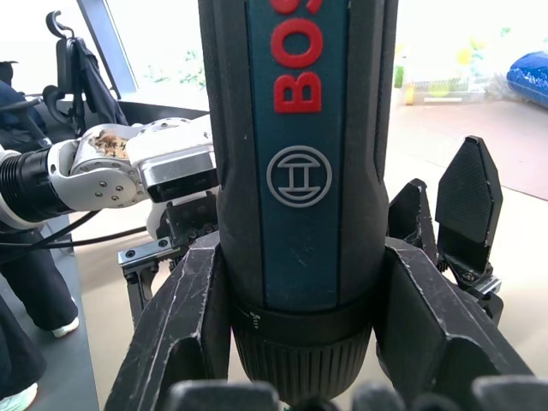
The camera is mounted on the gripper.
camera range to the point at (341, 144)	6 cm.
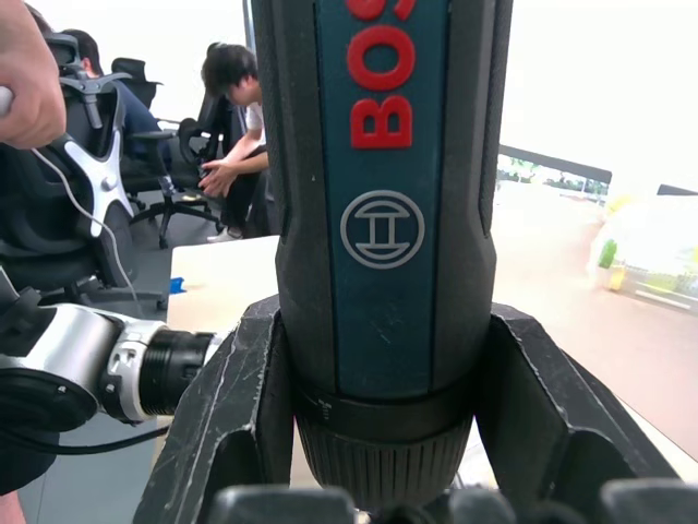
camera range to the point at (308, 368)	7 cm.
